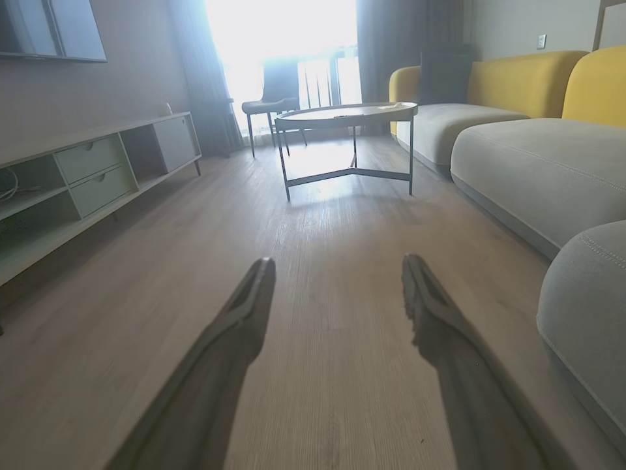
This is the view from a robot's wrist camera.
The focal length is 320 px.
Operator: Need depth of the spot at (420, 103) from the camera. Report lengths in m.
Robot: That's 2.79 metres.
Operator: Compared with the spot at (285, 108), is the spot at (605, 298) farther from the camera? Return a boolean.
Robot: false
Operator: Is the spot at (403, 241) in front of the spot at (423, 107), as seen from the camera? Return a boolean.
Robot: true
Operator: From where this photo was taken, how far away is the spot at (355, 184)? Report lengths in m.
Robot: Its depth is about 2.05 metres.
Operator: Find the depth of the spot at (81, 61). Report lengths in m.
Robot: The depth is 2.15 metres.
